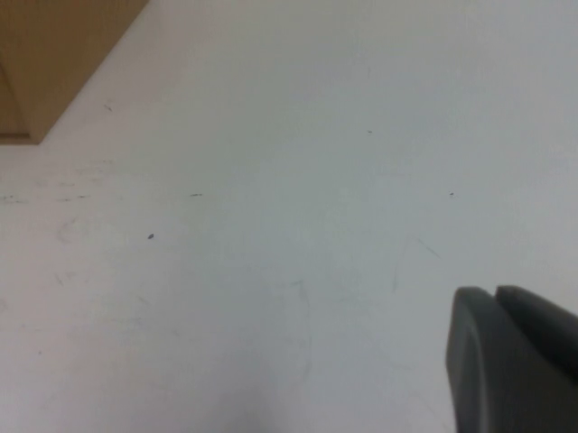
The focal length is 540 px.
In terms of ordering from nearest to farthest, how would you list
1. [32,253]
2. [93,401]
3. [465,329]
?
[465,329] → [93,401] → [32,253]

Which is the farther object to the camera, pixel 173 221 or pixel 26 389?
pixel 173 221

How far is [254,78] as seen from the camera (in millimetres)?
495

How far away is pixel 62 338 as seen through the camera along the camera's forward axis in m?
0.288

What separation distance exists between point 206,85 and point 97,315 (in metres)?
0.263

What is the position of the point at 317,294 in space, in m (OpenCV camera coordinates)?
(0.019, 0.039, 0.295)

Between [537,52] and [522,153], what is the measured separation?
0.163 metres

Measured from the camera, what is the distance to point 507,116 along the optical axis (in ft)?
1.351

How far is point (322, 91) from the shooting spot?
46.6cm

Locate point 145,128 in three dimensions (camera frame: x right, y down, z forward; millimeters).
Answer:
(-110, -76, 443)

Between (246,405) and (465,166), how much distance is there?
0.726 ft

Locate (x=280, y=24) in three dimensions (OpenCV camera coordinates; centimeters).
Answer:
(-0.1, -21.0, 58.1)

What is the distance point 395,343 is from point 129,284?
5.95 inches

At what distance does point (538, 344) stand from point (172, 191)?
0.312 metres

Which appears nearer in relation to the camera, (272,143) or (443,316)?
(443,316)

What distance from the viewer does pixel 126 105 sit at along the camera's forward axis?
474 millimetres

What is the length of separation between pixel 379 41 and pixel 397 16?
0.204 feet

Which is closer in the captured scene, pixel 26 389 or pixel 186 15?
pixel 26 389

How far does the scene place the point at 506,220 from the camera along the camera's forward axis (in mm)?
327

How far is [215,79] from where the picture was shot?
1.635 ft

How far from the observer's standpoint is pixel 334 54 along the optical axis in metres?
0.517

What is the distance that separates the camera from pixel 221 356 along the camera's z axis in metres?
0.270

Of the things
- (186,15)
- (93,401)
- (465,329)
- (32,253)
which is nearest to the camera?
(465,329)
